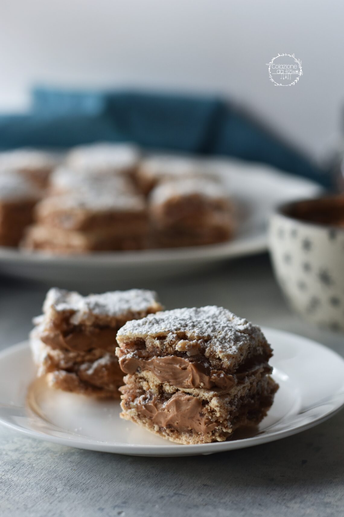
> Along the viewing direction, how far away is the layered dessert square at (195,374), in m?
0.313 m
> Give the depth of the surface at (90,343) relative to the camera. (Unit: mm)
363 mm
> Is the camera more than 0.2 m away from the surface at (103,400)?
yes
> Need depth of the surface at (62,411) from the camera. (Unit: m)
0.355 m
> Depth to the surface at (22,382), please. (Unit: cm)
37.0 cm
